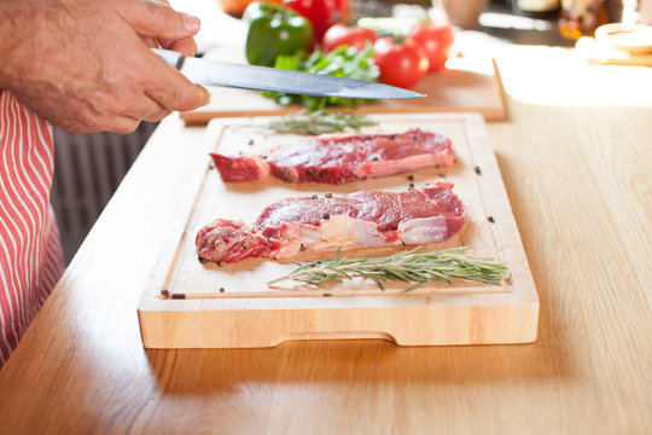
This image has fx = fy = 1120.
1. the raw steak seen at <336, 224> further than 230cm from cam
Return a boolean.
False
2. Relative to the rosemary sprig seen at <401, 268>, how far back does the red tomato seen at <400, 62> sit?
41.1cm.
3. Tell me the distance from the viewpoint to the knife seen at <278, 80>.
100.0cm.
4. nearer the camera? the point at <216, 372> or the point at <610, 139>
The point at <216, 372>.
